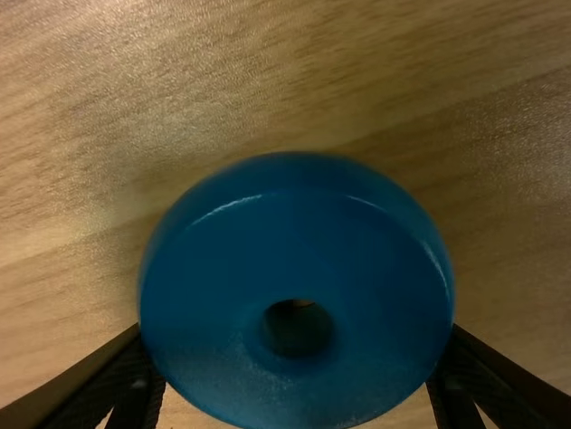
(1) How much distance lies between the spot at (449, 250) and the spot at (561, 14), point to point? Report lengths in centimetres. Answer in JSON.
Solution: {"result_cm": 5.1}
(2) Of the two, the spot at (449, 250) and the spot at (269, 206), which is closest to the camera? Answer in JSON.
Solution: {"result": "spot at (269, 206)"}
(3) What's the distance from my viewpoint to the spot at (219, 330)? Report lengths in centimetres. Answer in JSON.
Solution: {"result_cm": 6.9}
